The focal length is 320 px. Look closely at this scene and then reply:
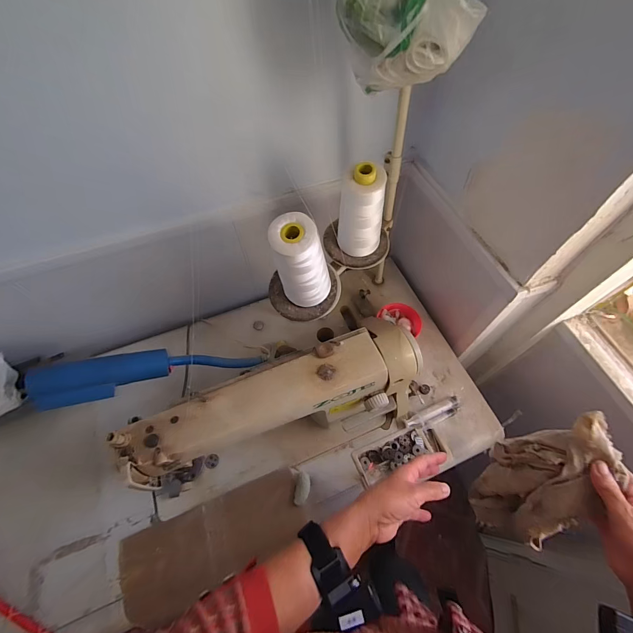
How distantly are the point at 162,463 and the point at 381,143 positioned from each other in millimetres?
641

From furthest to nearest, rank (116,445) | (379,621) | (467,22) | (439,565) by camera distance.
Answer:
(439,565), (116,445), (379,621), (467,22)

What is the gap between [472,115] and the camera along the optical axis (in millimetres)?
513

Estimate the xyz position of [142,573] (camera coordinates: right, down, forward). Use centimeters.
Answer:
(-30.0, 44.7, 57.6)

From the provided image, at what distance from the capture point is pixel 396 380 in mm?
544

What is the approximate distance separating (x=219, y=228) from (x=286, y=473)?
510 millimetres

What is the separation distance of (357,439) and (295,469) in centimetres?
13.7

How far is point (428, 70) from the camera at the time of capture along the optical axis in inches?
13.20

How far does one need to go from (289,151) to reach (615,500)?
0.680m

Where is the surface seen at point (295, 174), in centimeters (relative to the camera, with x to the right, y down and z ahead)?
(-3.9, -27.5, 62.3)

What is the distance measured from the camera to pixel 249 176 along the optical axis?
23.95 inches

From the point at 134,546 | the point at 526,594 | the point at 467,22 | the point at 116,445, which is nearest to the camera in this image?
the point at 467,22

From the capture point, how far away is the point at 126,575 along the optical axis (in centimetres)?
57.6

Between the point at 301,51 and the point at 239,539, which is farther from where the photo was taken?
the point at 239,539

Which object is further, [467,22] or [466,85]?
[466,85]

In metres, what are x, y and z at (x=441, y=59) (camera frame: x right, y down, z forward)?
(0.128, -0.262, 0.320)

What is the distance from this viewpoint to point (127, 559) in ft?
1.921

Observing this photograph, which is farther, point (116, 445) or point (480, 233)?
point (480, 233)

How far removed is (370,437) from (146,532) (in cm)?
45.0

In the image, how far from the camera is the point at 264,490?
0.622m

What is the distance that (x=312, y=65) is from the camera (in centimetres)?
49.2

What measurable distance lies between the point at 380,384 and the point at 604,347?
42.1 centimetres

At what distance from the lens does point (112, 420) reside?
72.6 centimetres
